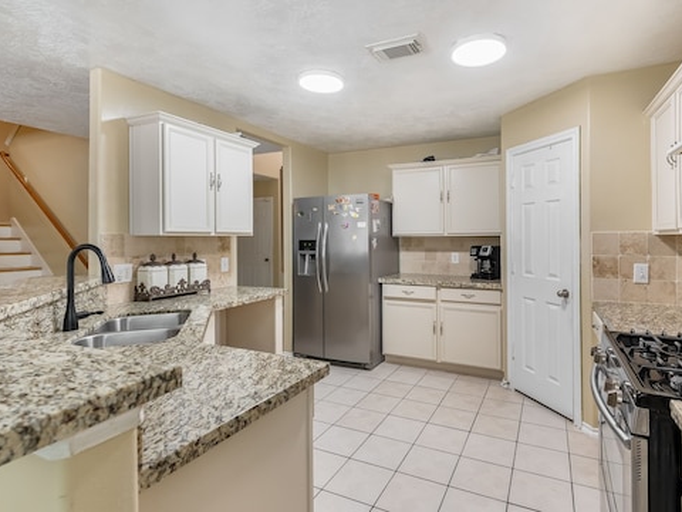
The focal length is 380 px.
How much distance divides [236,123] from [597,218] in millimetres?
3015

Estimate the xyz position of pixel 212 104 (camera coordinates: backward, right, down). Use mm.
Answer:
(-3129, -1008, -1211)

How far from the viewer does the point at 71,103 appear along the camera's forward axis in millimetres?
3239

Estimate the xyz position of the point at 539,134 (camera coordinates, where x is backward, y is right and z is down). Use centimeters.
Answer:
(-270, 151, -92)

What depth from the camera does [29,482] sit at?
1.64 feet

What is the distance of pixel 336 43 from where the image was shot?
211 centimetres

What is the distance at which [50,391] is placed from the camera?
18.8 inches

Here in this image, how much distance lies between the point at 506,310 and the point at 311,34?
8.34 feet

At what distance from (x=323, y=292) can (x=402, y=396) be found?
53.9 inches

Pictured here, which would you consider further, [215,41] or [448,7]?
[215,41]

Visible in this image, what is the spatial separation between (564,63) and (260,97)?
2121mm

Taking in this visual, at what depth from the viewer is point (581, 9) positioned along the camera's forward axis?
168cm

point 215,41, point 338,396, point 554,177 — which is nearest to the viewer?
point 215,41

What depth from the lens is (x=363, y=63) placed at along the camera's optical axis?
233cm

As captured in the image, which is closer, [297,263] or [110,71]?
[110,71]

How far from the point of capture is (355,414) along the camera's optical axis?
280 centimetres

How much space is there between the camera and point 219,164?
291cm

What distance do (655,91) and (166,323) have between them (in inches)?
130

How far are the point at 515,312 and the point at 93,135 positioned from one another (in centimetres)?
329

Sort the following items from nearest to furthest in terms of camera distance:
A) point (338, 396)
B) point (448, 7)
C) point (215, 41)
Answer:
point (448, 7) < point (215, 41) < point (338, 396)

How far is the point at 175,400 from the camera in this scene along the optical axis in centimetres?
95

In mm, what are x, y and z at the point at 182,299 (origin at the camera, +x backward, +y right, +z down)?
(-2728, -1077, 300)

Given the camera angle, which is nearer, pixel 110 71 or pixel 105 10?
pixel 105 10
